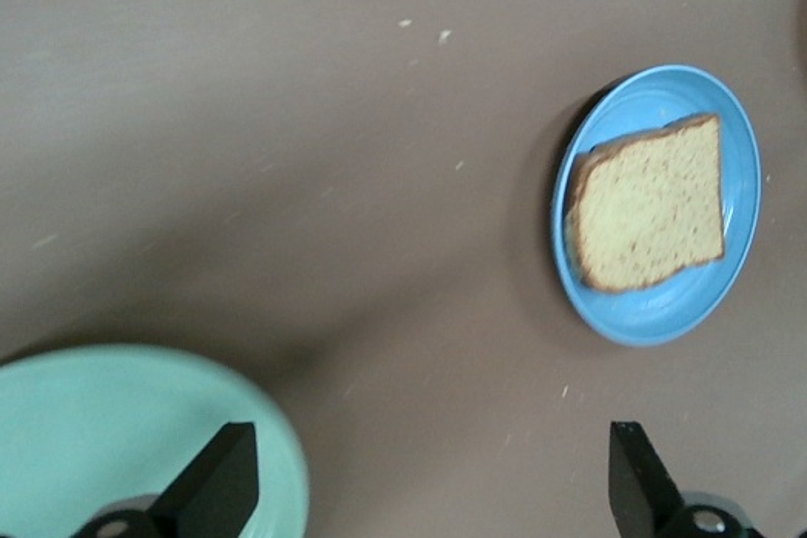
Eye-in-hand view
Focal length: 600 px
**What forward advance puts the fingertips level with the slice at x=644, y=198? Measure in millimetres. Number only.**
256

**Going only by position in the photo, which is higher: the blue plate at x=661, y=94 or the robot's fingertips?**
the blue plate at x=661, y=94

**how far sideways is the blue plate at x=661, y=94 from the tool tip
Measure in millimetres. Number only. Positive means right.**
+147

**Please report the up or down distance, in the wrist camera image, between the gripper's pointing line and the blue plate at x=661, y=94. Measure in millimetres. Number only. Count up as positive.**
+121

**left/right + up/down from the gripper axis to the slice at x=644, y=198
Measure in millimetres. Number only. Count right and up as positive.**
[+129, +47]

